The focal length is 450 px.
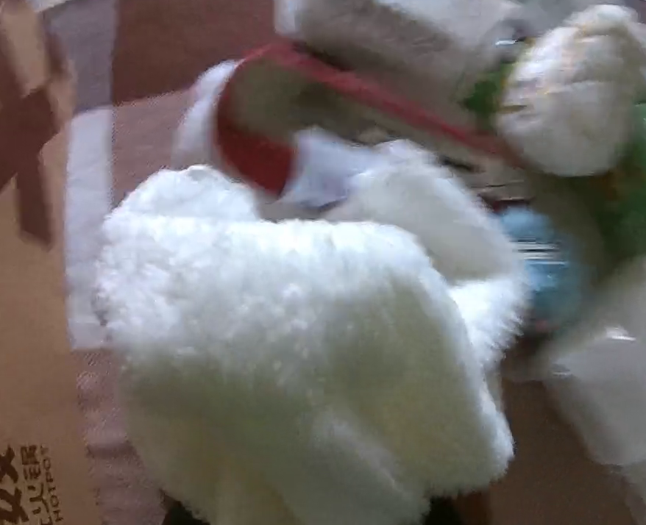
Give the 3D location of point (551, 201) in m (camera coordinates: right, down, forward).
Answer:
(0.092, -0.028, 0.167)

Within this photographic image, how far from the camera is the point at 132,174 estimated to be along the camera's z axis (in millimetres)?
173

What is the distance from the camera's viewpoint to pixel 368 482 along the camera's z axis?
0.071 meters

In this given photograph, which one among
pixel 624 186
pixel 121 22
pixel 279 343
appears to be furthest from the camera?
pixel 121 22

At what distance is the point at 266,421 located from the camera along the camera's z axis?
6.8 cm

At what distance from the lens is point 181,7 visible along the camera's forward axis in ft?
0.690

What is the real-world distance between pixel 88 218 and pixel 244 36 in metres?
0.113

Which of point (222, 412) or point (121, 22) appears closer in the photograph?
point (222, 412)

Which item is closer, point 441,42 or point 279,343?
point 279,343

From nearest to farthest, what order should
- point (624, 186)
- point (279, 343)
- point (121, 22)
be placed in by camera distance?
point (279, 343) < point (624, 186) < point (121, 22)

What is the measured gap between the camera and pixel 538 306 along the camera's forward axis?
0.137 meters

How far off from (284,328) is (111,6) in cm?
24.9

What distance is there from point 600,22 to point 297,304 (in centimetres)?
15.5

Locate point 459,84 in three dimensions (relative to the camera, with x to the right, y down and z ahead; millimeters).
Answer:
(56, -76, 175)

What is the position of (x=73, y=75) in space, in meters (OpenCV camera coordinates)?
(-0.125, -0.102, 0.195)

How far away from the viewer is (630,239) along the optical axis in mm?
158

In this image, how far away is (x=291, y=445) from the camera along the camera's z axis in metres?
0.068

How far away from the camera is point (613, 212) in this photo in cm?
16.2

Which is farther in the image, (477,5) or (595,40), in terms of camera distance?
(477,5)

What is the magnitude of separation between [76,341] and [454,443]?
0.454ft

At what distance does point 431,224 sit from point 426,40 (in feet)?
0.322

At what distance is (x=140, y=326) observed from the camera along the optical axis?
0.067m

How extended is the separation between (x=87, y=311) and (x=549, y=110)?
0.588 ft
